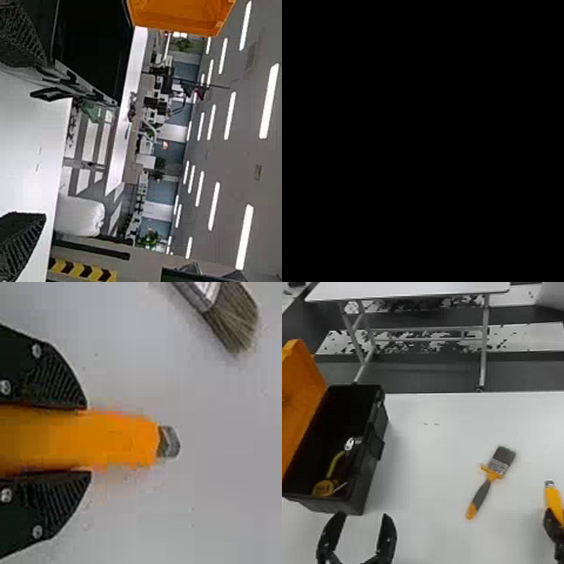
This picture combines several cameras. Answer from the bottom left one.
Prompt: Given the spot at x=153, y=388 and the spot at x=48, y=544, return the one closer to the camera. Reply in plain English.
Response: The spot at x=48, y=544 is closer.

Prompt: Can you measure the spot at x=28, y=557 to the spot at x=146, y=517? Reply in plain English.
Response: 75 millimetres or so.

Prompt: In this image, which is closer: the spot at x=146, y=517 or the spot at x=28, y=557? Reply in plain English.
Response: The closer one is the spot at x=28, y=557.

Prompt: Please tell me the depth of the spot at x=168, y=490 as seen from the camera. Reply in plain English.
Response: 259 millimetres from the camera.

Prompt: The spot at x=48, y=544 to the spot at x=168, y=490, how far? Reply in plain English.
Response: Best guess: 86 millimetres.

